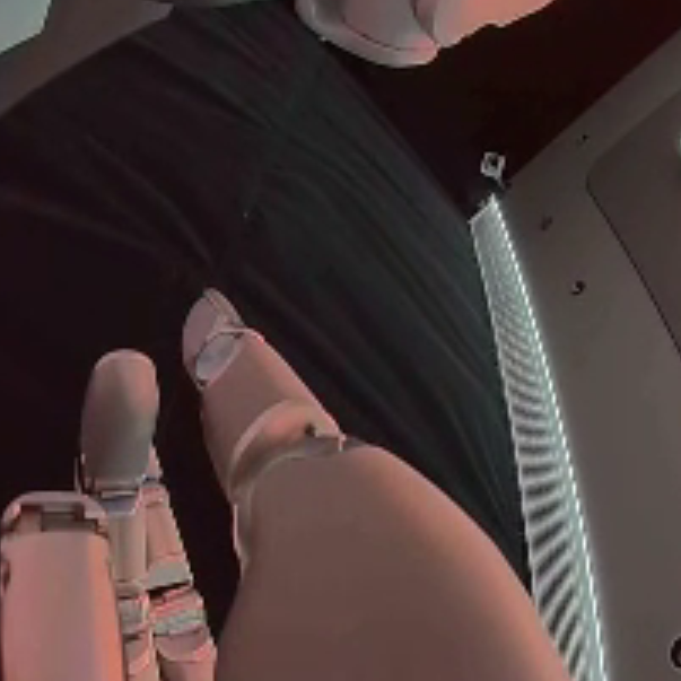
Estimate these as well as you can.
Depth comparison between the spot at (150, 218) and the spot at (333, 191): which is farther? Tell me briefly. It would be the spot at (333, 191).
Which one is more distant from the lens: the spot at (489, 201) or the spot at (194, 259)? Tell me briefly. The spot at (489, 201) is further away.
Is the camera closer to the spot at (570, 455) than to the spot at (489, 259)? yes
